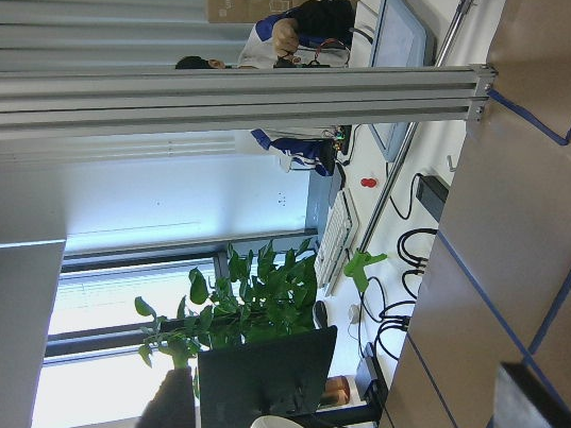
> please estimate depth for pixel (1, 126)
It's roughly 49 cm from the lens.
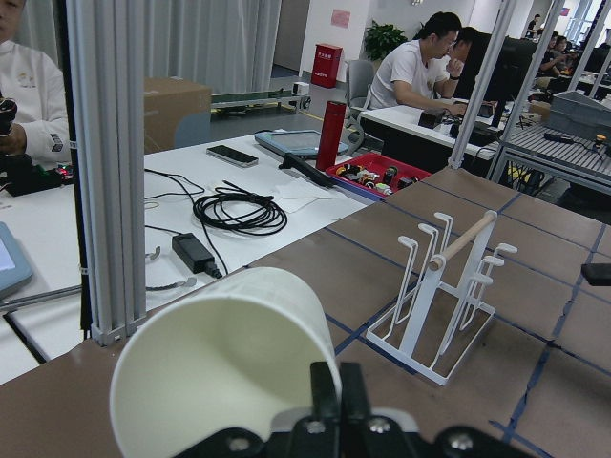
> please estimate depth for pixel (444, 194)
It's roughly 126 cm from the lens.
